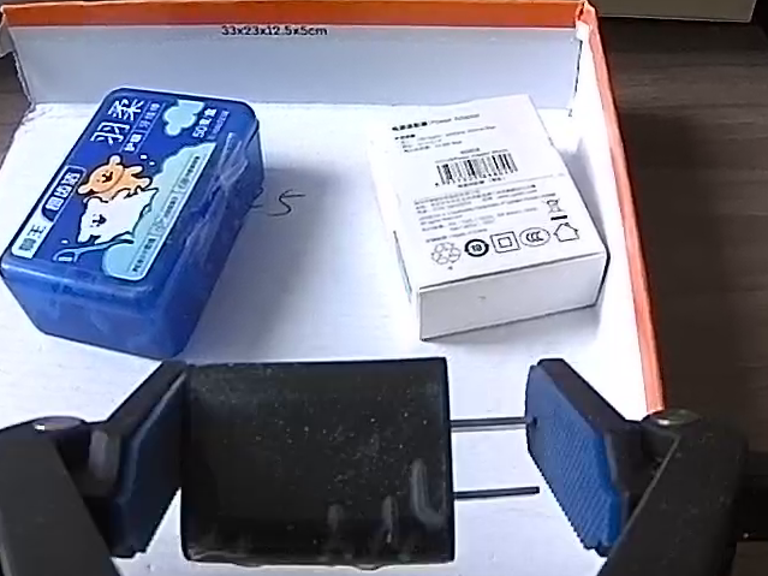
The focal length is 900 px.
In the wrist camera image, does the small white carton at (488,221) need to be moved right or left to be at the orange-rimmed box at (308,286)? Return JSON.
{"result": "left"}
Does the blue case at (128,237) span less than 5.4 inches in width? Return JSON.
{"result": true}
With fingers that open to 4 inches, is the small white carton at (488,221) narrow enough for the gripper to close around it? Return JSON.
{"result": true}
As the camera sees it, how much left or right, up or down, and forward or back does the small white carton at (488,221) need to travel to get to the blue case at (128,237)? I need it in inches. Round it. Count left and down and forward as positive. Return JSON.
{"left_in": 4, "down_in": 0, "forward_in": 0}
